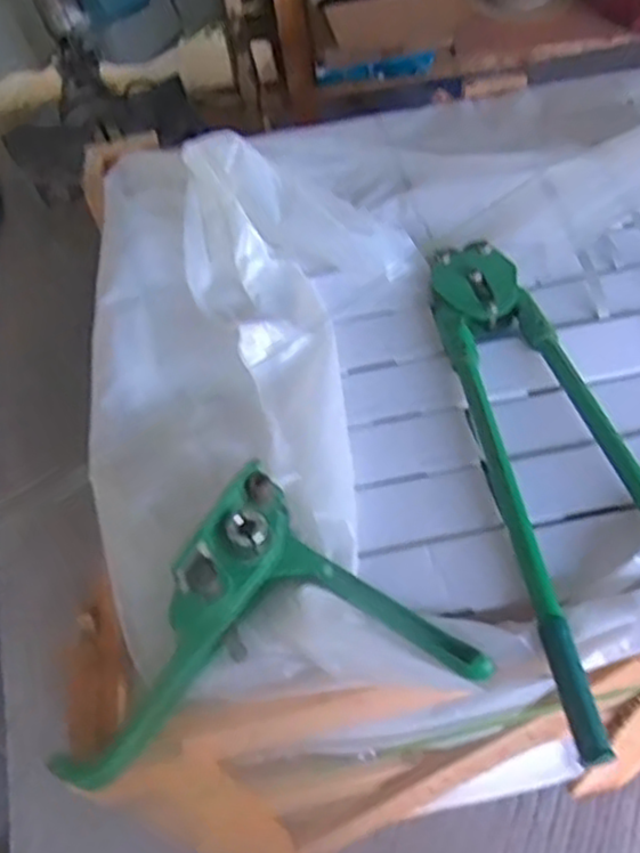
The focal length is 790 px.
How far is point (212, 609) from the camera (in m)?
0.55
